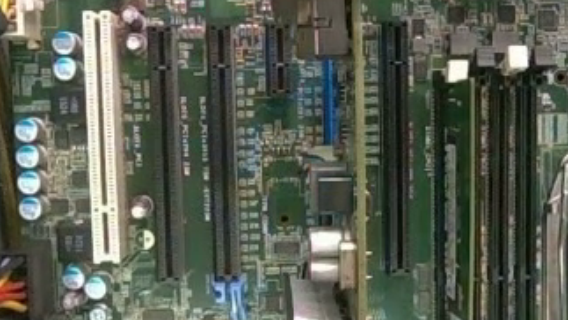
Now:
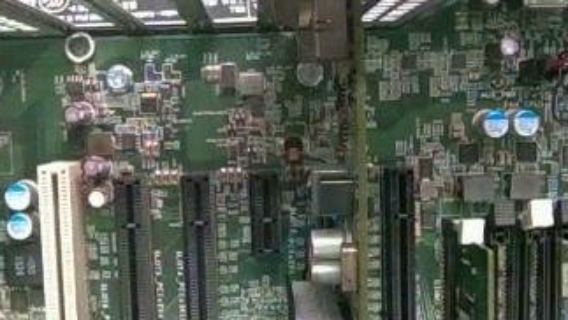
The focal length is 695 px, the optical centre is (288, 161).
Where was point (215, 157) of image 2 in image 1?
[234, 14]
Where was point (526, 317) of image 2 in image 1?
[506, 161]
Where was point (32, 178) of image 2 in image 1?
[76, 28]
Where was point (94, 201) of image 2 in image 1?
[131, 44]
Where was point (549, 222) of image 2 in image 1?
[524, 65]
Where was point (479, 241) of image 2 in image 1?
[463, 78]
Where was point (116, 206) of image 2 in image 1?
[149, 51]
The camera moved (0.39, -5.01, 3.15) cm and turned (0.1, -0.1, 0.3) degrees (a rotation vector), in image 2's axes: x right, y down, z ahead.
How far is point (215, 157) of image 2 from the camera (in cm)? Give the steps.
Same point in image 1: (234, 14)
Lens distortion: small
Without the rotation = (234, 14) rotated by (-0.1, 0.1, -0.3) degrees = (234, 16)
Shift in y = 16 - 157 = -141 px
Pixels from centre = 16 - 161 = -145 px
Depth = (focal length * move down - pixels from centre * move ahead) / shift = (695 * (-5.01) - (-145) * 3.15) / (-141) = (-3481.95 - (-456.75)) / (-141) = -3025.2 / (-141) = 21.5 cm
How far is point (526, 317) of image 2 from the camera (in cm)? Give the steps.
Same point in image 1: (506, 161)
Lens distortion: small
Without the rotation = (506, 161) rotated by (-0.1, 0.1, -0.3) degrees = (507, 161)
Shift in y = 161 - 317 = -156 px
Pixels from centre = 161 - 161 = 0 px
Depth = (focal length * move down - pixels from centre * move ahead) / shift = (695 * (-5.01) - 0 * 3.15) / (-156) = (-3481.95 - 0) / (-156) = -3481.95 / (-156) = 22.3 cm
